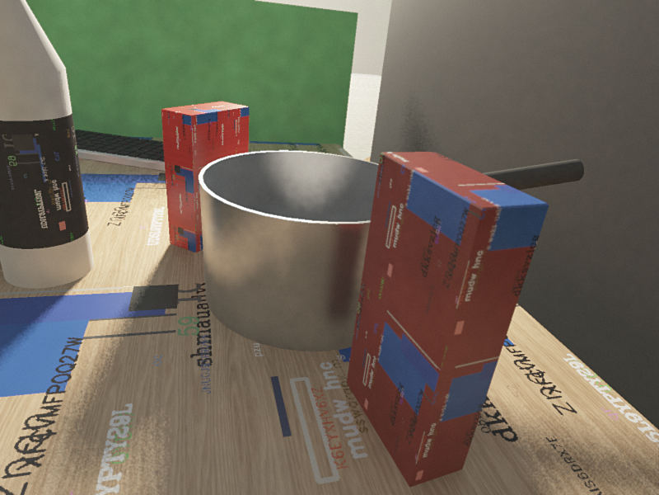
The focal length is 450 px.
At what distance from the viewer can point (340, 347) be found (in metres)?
0.373

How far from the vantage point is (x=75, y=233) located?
16.29 inches

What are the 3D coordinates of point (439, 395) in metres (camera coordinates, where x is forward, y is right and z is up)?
(0.235, 0.058, -0.077)

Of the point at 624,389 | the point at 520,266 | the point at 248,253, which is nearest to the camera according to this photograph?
the point at 520,266

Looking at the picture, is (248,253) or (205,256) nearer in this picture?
(248,253)

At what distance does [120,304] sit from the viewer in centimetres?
40.0

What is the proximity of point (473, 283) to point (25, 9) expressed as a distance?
384mm

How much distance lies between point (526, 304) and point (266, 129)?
659 mm

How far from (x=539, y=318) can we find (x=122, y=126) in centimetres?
84.0

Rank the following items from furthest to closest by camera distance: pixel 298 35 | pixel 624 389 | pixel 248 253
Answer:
pixel 298 35
pixel 624 389
pixel 248 253

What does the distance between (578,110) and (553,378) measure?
303 millimetres

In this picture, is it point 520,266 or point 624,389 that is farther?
point 624,389

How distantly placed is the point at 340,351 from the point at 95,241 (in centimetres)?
31.5

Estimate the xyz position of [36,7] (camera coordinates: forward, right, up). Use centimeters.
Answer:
(79.5, -51.8, 42.5)

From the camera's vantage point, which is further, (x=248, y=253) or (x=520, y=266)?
(x=248, y=253)

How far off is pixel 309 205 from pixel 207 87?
1.790 ft

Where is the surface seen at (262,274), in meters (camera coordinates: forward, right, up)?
(0.340, -0.051, -0.020)

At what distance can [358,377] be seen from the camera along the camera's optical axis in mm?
316

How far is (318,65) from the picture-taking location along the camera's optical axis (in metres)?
0.962

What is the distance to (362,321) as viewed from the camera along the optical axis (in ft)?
0.993

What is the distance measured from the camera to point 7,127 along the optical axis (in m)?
0.348

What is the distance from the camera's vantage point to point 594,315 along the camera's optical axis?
0.485 m

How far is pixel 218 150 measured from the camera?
48.6cm
